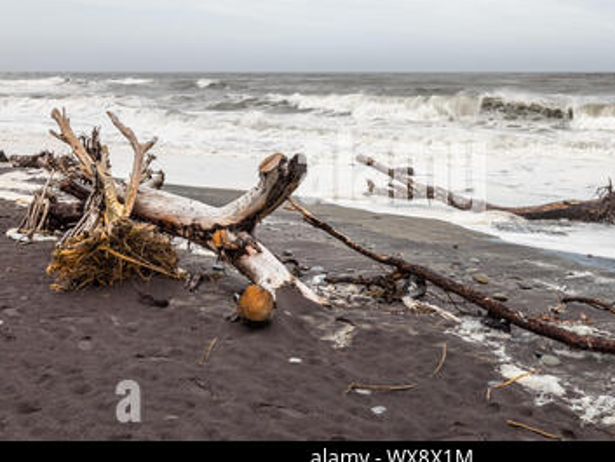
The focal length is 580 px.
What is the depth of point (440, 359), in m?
3.375
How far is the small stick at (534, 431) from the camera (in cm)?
277.9
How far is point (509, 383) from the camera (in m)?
3.273
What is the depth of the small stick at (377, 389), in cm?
308.2
